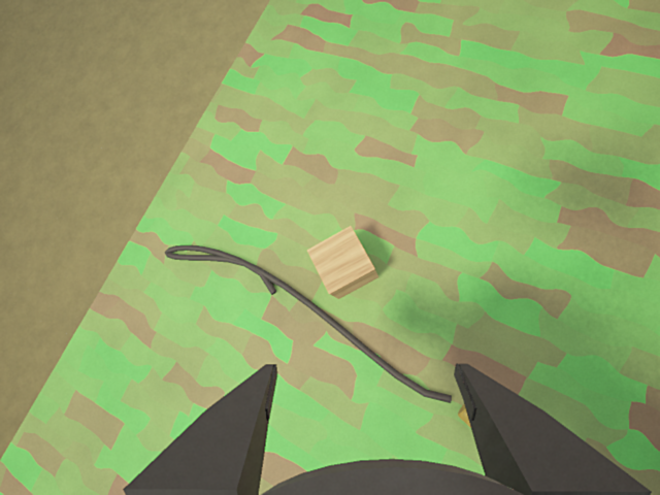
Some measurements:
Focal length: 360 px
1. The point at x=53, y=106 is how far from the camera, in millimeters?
1483
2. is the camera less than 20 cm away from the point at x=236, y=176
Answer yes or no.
no
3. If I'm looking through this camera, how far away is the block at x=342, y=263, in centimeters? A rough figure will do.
23
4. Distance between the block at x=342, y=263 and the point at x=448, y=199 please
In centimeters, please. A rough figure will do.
10
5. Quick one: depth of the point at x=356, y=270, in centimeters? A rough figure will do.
23
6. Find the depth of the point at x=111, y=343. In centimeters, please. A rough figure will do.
29
